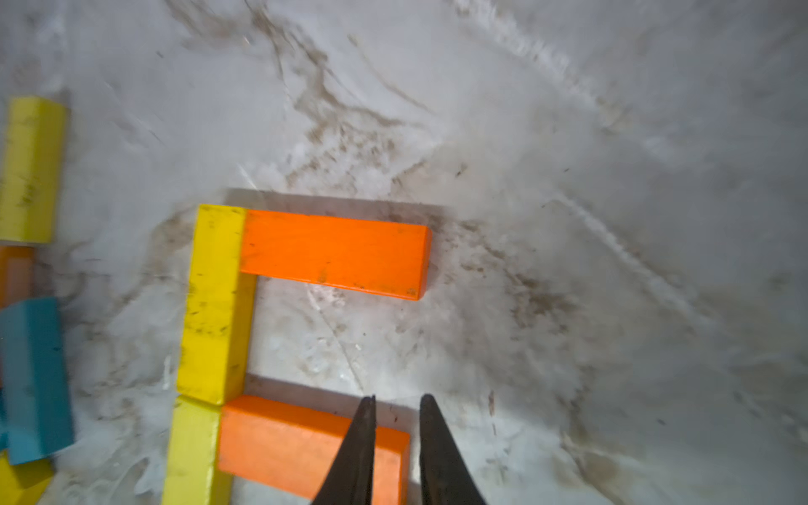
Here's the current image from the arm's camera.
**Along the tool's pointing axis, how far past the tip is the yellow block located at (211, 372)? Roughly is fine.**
3 centimetres ahead.

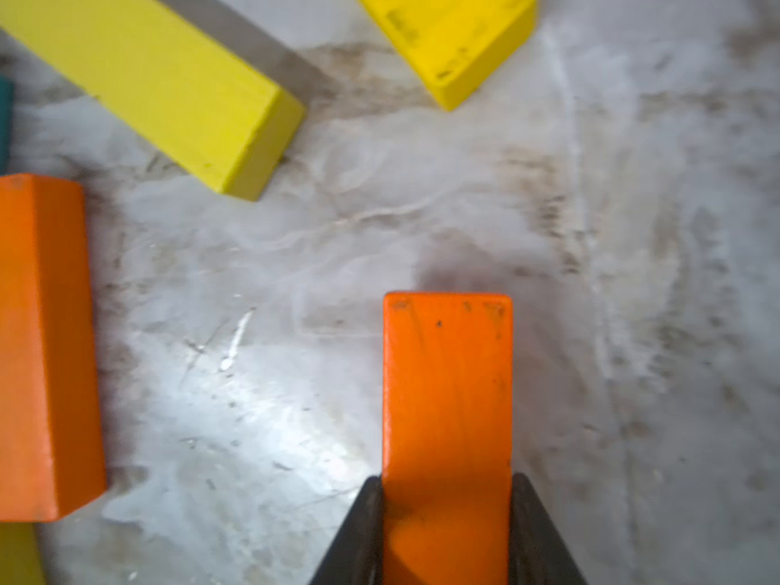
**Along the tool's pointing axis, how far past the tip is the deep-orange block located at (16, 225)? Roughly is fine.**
4 centimetres ahead.

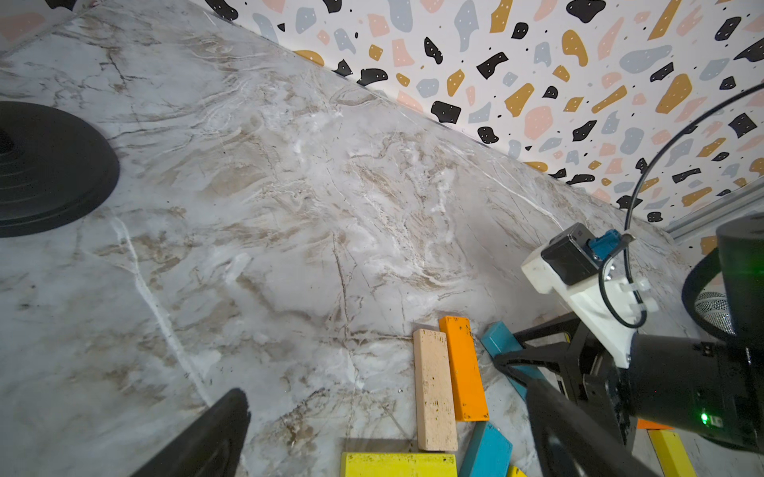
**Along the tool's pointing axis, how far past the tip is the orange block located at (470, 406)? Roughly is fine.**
9 centimetres ahead.

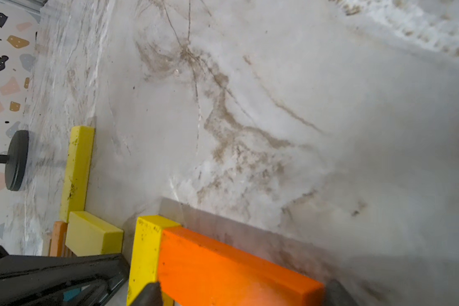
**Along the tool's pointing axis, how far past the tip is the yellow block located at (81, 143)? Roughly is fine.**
18 centimetres ahead.

